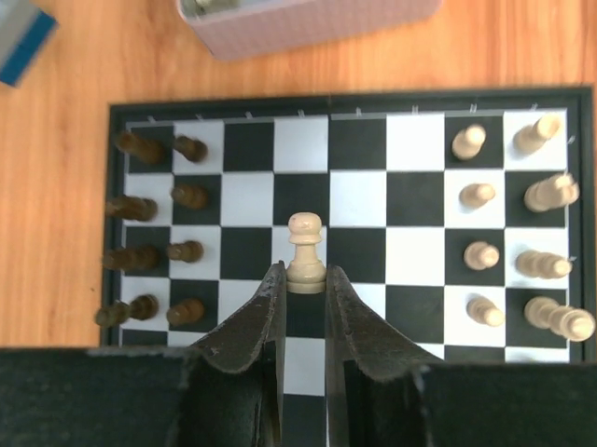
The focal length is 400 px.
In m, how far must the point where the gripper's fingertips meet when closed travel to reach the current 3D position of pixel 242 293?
0.126

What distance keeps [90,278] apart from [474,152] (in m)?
0.284

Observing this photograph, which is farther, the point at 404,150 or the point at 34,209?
the point at 34,209

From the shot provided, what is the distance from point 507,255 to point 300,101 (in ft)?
0.531

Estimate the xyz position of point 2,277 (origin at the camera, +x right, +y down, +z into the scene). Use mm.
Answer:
(-234, 43, 323)

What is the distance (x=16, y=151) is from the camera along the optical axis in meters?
0.327

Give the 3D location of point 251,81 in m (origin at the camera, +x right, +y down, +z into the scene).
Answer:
(-0.034, -0.103, 0.295)

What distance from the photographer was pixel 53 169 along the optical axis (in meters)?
0.320

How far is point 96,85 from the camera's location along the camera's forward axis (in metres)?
0.318

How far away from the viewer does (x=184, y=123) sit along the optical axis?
0.920 ft

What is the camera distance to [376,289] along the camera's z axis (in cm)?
25.0

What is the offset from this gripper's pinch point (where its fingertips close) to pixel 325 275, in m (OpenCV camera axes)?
(0.005, -0.001, -0.011)

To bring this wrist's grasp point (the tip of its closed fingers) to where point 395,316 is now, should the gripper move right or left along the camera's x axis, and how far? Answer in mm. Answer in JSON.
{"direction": "right", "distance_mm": 56}

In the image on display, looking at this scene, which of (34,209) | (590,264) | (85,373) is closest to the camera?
(85,373)

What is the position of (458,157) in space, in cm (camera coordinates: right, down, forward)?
(9.9, -4.1, 24.6)

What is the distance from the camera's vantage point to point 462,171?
0.803 ft

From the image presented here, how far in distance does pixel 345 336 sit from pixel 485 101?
0.712 feet

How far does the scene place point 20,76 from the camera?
0.329m

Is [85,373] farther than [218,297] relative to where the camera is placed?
No

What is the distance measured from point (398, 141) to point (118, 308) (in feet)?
0.652

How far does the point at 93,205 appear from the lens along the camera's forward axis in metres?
0.312

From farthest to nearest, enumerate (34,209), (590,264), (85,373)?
(34,209)
(590,264)
(85,373)

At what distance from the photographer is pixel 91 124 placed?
0.317 metres

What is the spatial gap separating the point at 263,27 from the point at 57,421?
0.887ft

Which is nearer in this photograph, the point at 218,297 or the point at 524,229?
the point at 524,229

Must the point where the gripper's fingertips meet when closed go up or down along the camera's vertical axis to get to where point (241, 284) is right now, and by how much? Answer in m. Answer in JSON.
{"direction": "down", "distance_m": 0.021}

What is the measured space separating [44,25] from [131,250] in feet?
0.672
